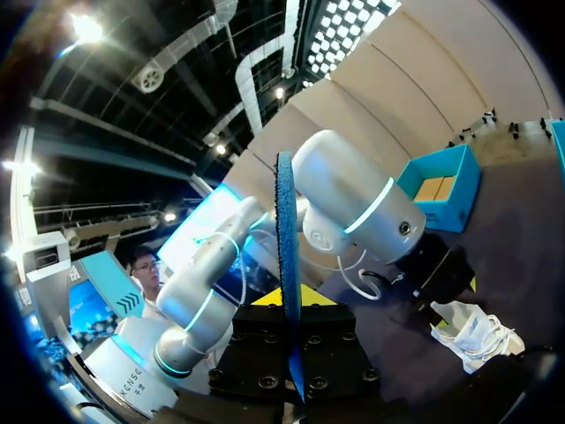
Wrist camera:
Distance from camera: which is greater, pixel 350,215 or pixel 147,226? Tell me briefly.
Pixel 147,226 sits farther back.

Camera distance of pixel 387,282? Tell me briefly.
1.9 feet, roughly.

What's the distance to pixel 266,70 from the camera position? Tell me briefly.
I'd say 14.9 feet.

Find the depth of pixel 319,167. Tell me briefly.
It's about 0.7 feet away.

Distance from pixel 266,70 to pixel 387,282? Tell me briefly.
roughly 21.2 feet

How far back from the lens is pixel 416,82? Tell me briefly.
It's 4.9 feet away.

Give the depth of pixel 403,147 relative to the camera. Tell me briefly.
6.7 feet or so.

